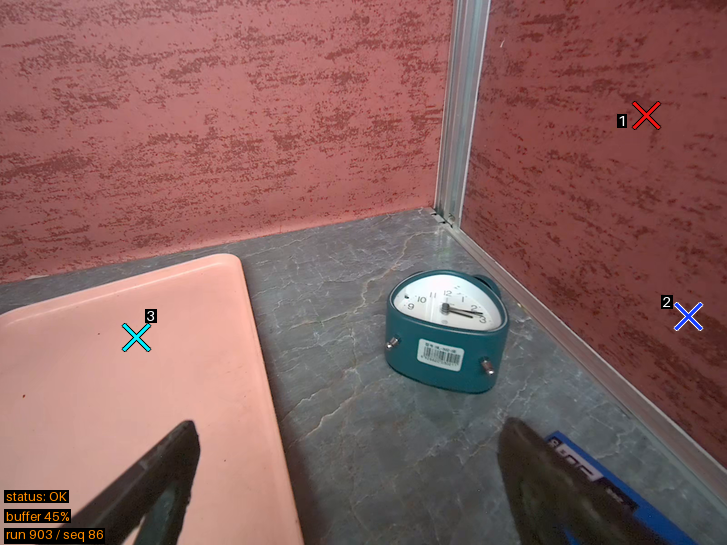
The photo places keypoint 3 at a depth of 28.8 cm.
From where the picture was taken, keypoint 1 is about 24.5 cm away.
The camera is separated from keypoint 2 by 24.8 cm.
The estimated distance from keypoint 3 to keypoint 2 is 46.8 cm.
